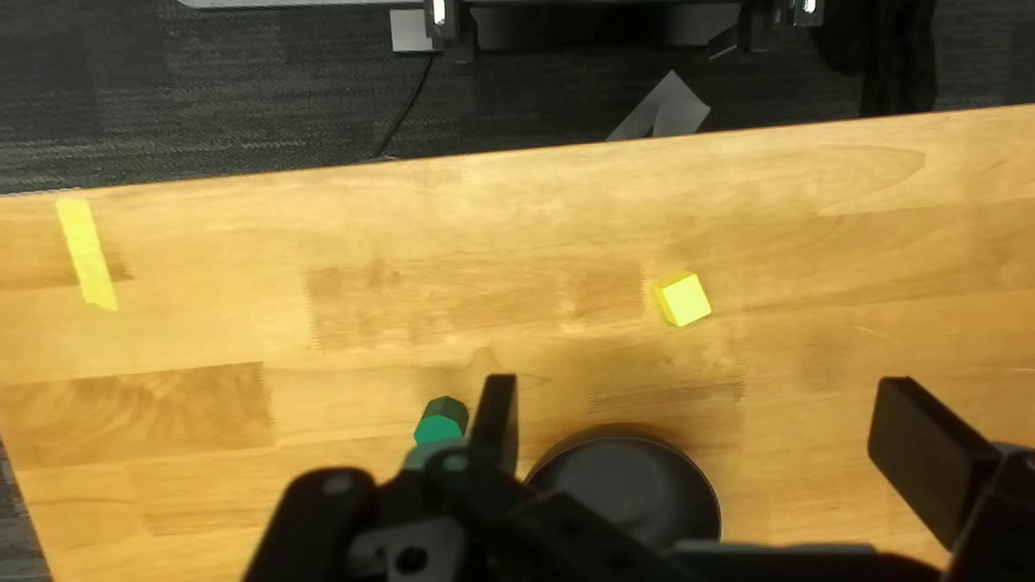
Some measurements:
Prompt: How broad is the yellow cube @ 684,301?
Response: 3.7cm.

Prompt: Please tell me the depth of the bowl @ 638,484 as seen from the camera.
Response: 58.8cm.

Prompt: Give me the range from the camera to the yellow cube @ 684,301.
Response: 52.0cm.

